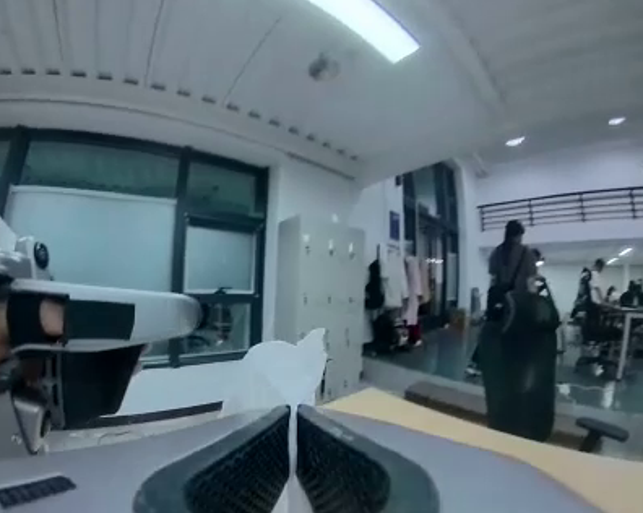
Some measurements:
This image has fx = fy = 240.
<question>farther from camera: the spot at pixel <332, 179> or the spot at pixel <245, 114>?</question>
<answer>The spot at pixel <332, 179> sits farther back.</answer>
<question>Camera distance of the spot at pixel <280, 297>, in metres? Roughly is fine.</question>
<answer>It's 2.3m away.</answer>
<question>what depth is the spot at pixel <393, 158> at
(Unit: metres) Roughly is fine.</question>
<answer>2.9m from the camera.</answer>
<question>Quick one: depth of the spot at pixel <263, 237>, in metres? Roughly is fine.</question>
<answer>Looks like 2.7m.</answer>
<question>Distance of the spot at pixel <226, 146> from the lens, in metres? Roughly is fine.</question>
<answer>It's 2.3m away.</answer>
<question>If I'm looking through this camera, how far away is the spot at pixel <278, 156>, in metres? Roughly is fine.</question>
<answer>Depth: 2.6m.</answer>
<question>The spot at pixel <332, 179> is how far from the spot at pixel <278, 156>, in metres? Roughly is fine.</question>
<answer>roughly 0.8m</answer>
